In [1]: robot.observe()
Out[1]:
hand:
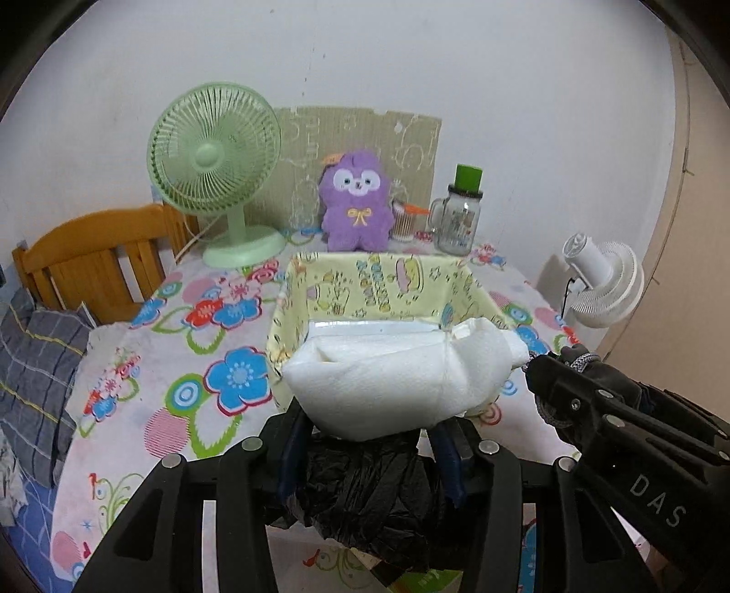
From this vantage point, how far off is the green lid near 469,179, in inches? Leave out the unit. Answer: 18.4
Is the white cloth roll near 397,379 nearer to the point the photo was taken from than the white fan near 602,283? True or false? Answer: True
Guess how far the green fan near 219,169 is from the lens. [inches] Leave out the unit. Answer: 12.7
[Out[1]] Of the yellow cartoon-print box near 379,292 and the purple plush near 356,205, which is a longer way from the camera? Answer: purple plush
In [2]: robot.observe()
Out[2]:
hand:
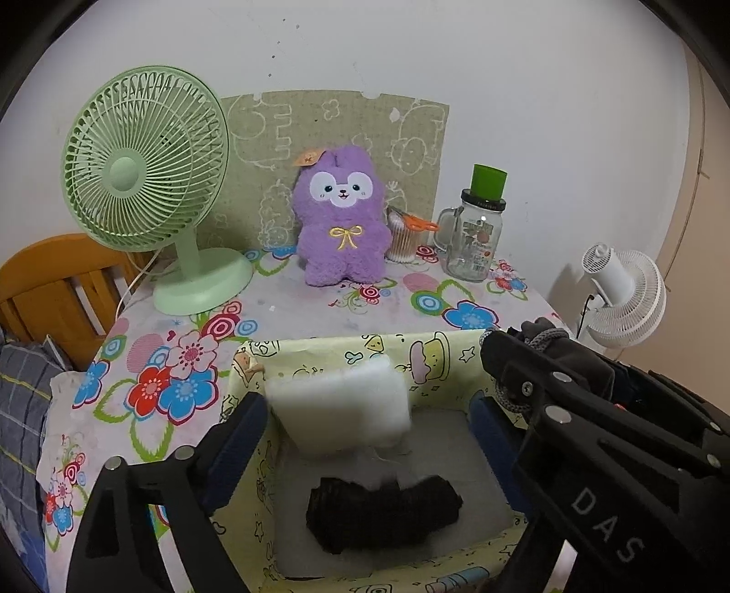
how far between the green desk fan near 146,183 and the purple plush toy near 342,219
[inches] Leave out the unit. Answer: 10.1
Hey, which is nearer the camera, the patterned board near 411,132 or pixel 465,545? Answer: pixel 465,545
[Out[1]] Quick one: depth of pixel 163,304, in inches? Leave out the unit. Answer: 14.5
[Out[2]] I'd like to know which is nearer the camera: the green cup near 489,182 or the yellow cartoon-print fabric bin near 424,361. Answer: yellow cartoon-print fabric bin
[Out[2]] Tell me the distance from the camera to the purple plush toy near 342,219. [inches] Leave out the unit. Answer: 14.4
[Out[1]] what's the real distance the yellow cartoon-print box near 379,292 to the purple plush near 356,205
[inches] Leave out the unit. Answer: 9.8
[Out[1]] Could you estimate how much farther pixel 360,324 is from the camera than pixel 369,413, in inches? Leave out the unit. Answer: 9.9
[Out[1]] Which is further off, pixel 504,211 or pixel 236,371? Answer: pixel 504,211
